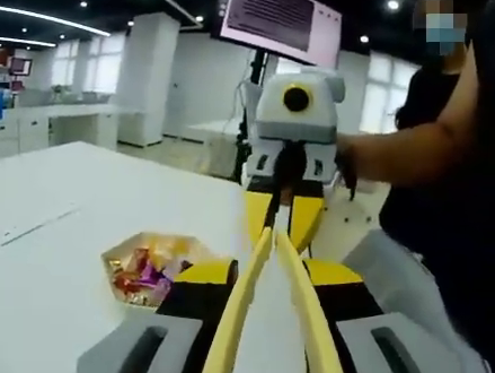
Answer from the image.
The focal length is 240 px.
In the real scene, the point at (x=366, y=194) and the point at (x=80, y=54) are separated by 7.02 m, point to point.
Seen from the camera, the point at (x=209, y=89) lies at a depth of 4.51 m.
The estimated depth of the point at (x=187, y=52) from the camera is 4.38 m.
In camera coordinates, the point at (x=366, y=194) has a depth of 3.44 m.
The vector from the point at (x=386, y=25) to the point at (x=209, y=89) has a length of 3.62 m.
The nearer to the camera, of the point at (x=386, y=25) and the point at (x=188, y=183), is the point at (x=188, y=183).
